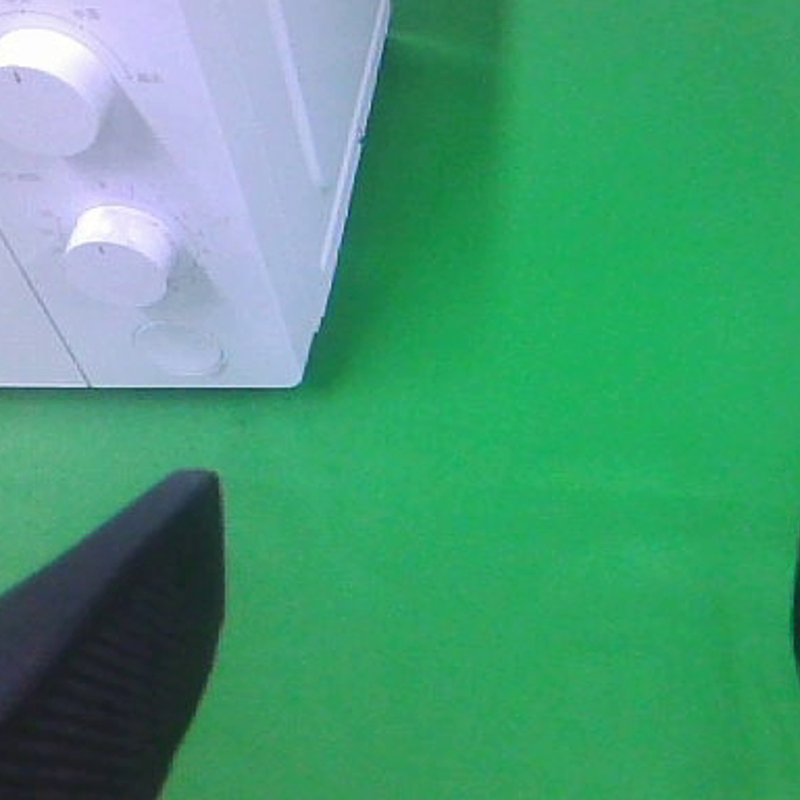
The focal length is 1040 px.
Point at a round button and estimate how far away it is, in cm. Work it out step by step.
Position in the image: (44, 92)
Edges: (16, 147), (71, 37)
Size in pixels = √((71 - 16)² + (147 - 37)²) = 123 px
Real size ≈ 3.8 cm
Distance = focal length · real size / size in pixels = 1040 · 3.8 / 123 = 32.1 cm
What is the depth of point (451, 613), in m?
0.381
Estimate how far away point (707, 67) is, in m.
0.578
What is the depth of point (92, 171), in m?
0.347
